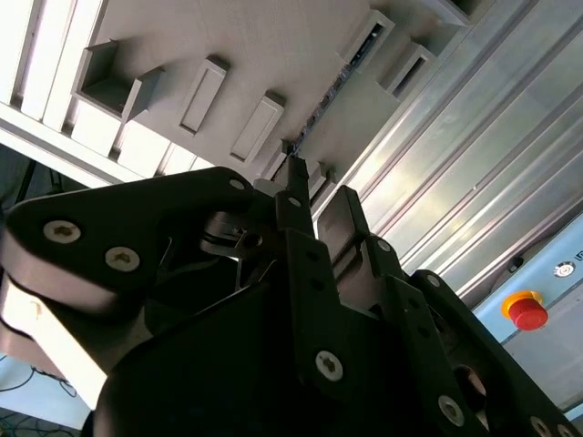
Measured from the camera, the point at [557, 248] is 30.5 cm away.
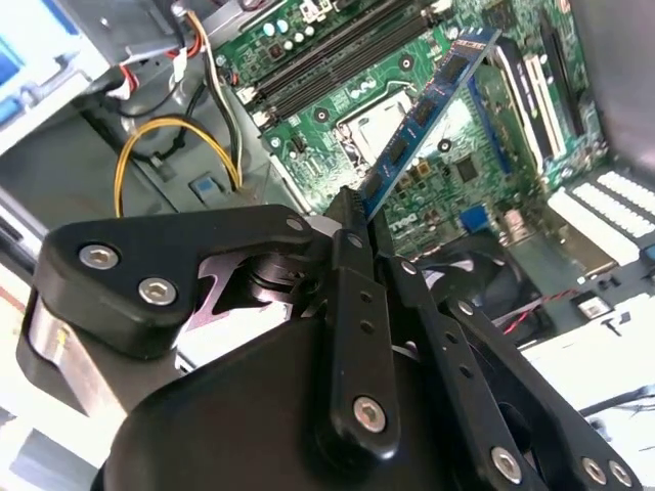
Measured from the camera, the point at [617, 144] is 33.0 cm away.
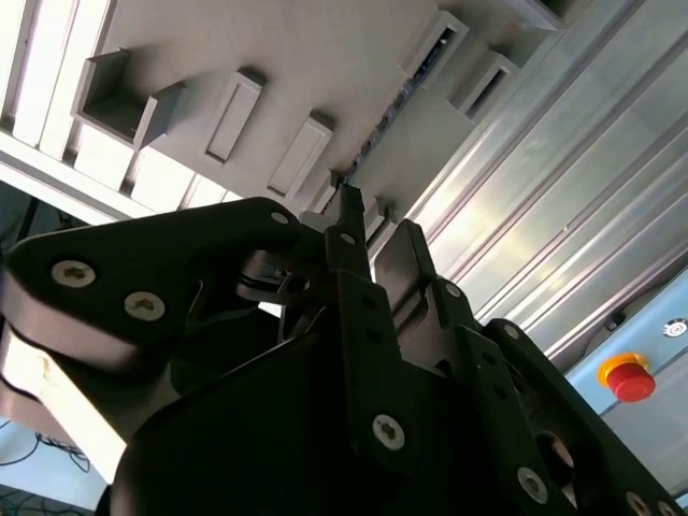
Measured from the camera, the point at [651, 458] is 39.5 cm away.
